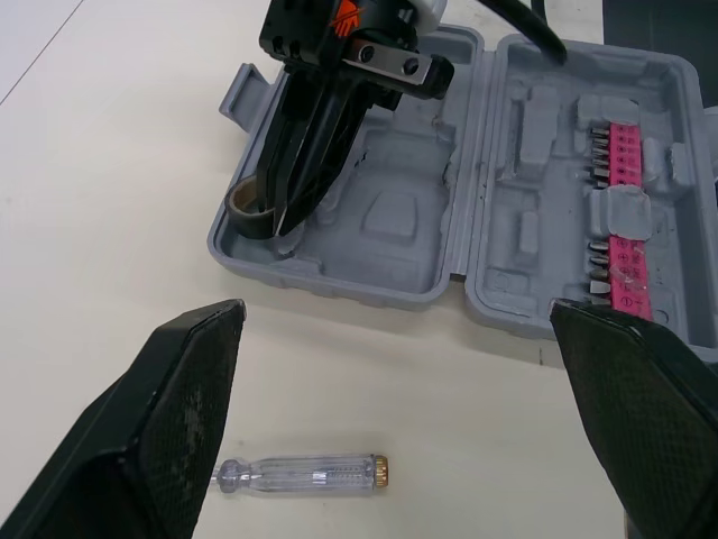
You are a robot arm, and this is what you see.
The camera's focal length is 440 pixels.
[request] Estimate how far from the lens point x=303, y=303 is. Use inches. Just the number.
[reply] 8.7
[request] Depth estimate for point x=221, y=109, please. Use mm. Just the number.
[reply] 240
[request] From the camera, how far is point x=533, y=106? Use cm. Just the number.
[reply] 25.8
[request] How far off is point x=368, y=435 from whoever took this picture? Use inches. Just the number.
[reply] 7.7
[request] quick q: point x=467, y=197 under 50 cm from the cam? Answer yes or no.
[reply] Yes
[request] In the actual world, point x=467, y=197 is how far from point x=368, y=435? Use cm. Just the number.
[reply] 12.7
